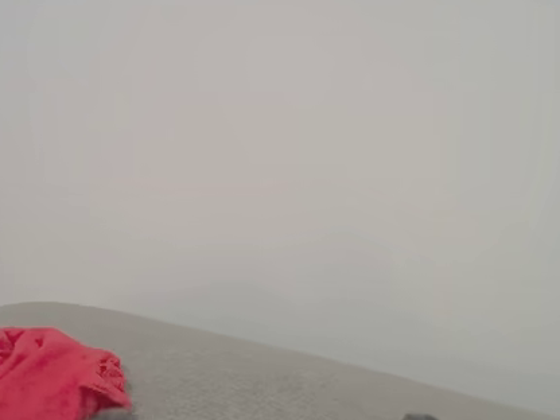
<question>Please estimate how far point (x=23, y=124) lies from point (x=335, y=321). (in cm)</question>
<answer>39.8</answer>
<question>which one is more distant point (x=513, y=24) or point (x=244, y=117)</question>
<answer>point (x=244, y=117)</answer>
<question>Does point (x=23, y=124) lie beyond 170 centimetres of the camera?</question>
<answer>no</answer>
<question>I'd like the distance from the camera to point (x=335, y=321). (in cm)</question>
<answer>60.0</answer>
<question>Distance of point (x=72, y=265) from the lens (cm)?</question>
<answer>75.5</answer>
